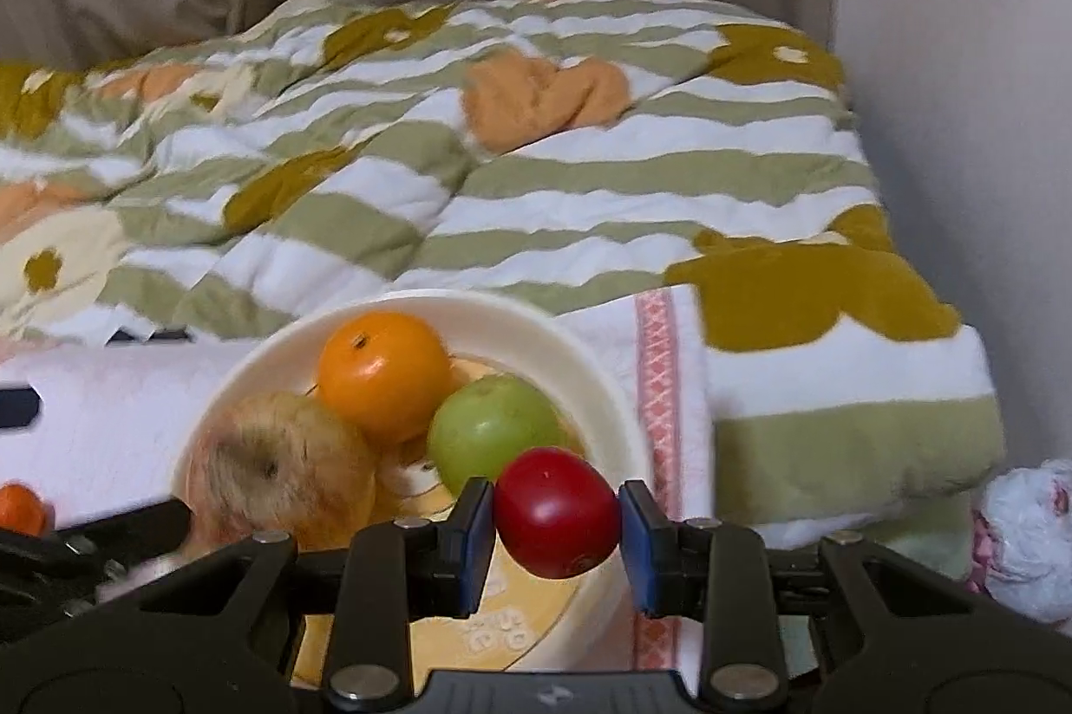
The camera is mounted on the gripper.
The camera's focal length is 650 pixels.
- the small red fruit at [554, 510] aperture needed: 2.6 cm.
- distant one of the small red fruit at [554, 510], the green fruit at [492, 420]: The green fruit.
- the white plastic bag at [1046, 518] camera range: 46.4 cm.
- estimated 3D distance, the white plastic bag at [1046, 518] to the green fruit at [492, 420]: 55.8 cm.
